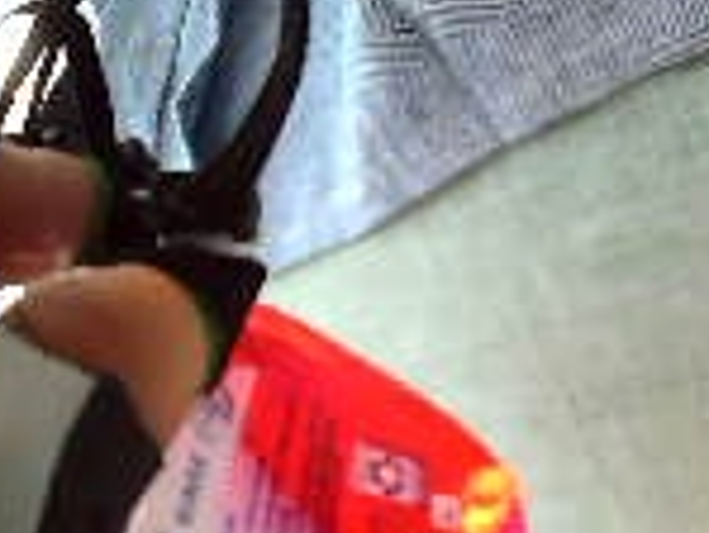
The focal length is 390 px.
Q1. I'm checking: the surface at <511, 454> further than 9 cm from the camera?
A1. Yes.

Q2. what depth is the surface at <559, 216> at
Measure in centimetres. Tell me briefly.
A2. About 9.4 cm.

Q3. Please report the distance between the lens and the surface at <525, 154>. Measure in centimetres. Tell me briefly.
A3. Looks like 9.6 cm.

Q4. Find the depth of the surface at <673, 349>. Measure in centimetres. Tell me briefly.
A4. 7.8 cm, roughly.

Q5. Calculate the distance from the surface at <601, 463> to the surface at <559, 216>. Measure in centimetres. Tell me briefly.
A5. Just about 8.9 cm.

